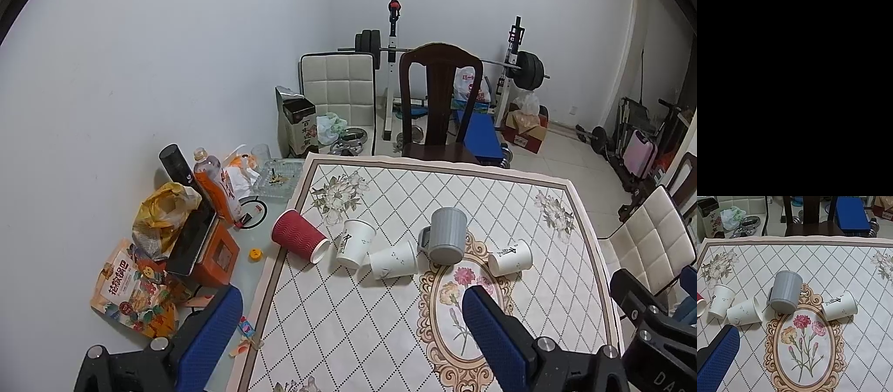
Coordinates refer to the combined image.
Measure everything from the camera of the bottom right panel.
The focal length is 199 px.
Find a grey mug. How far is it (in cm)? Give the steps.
Location: (786, 292)
Endpoints: (780, 313), (789, 270)
Span in the image = √((789 - 780)² + (313 - 270)²) = 44 px
Real span ≈ 12.2 cm
Distance = focal length · real span / span in the image = 199 · 12.2 / 44 = 55.2 cm
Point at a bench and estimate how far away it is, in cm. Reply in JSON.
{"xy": [852, 214], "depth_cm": 177.7}
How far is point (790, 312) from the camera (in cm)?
53.9
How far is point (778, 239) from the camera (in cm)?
76.6
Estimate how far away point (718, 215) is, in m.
1.066
